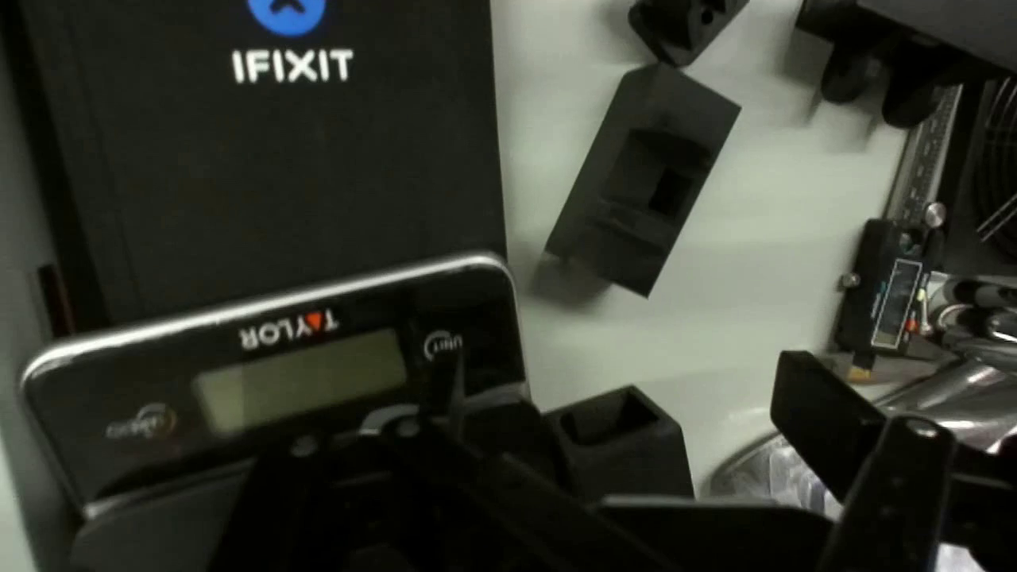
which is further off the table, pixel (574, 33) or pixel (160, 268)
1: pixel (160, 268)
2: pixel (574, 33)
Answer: 1
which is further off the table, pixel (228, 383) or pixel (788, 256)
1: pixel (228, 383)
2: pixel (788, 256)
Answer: 1
